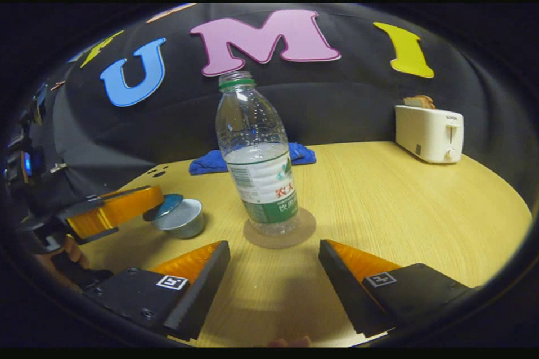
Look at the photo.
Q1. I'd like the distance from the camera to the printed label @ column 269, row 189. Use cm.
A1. 19.2 cm

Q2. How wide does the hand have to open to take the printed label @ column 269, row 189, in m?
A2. 0.061 m

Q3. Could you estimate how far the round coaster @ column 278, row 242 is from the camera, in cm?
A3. 23.5 cm

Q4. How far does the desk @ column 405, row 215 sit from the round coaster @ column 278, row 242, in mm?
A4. 202 mm

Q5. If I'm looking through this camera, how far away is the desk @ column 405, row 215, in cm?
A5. 22.4 cm

